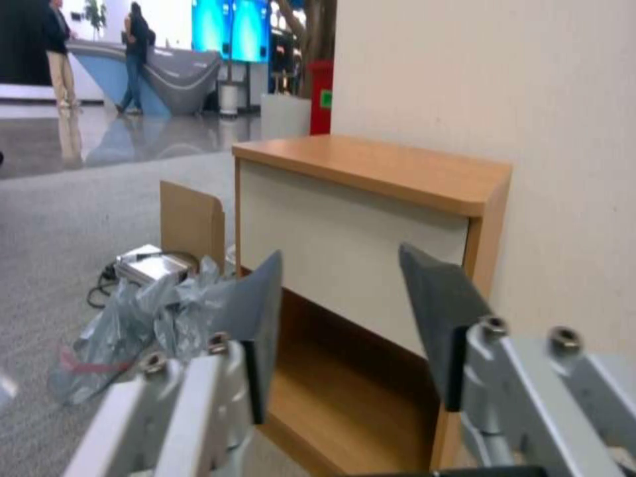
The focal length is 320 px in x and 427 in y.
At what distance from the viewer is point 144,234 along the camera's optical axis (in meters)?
1.363

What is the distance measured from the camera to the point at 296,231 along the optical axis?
0.520 metres

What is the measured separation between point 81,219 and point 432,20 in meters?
1.559

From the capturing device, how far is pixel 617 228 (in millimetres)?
561

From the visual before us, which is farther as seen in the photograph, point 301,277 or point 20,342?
point 20,342

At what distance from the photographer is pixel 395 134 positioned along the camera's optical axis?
0.745 m

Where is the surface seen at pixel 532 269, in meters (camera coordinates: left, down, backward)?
(-0.437, 0.044, -0.647)

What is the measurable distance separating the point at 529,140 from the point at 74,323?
1163 mm

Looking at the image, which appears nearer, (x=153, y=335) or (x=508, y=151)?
(x=508, y=151)

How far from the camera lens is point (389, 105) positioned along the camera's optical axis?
740 mm

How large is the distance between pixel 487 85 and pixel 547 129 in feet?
0.404

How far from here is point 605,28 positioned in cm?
51.7

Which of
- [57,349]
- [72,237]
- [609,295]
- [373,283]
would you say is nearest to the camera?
[373,283]

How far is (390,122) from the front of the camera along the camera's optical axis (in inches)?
29.41

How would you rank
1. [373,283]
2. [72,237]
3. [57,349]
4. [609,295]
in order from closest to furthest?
[373,283] < [609,295] < [57,349] < [72,237]

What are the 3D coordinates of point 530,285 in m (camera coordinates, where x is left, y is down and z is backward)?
(-0.439, 0.069, -0.656)

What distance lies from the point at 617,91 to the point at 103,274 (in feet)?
4.565

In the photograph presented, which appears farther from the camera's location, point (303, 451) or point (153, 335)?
point (153, 335)

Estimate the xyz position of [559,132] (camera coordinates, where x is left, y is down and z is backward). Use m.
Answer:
(-0.439, -0.147, -0.577)

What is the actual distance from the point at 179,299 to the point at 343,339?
15.27 inches

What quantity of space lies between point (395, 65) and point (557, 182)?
366mm

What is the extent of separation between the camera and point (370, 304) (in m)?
0.472

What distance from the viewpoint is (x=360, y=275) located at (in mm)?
472
